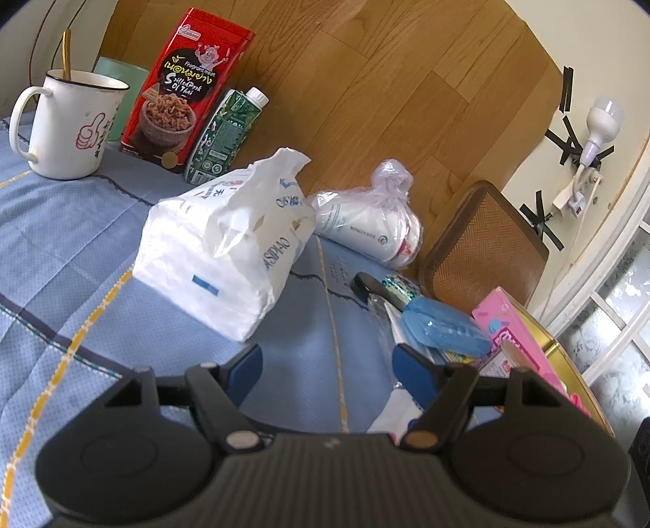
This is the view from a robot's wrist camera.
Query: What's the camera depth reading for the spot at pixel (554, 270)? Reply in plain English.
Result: The estimated depth of the spot at pixel (554, 270) from the camera is 67.7cm.
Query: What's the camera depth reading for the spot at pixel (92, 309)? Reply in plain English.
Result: The estimated depth of the spot at pixel (92, 309) from the camera is 12.3cm.
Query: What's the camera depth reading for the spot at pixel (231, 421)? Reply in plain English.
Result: The estimated depth of the spot at pixel (231, 421) from the camera is 6.6cm.
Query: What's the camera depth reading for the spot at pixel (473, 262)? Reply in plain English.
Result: The estimated depth of the spot at pixel (473, 262) from the camera is 54.0cm.
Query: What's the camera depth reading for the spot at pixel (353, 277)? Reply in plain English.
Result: The estimated depth of the spot at pixel (353, 277) from the camera is 35.8cm.
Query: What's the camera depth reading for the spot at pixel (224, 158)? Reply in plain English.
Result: The estimated depth of the spot at pixel (224, 158) from the camera is 32.2cm.
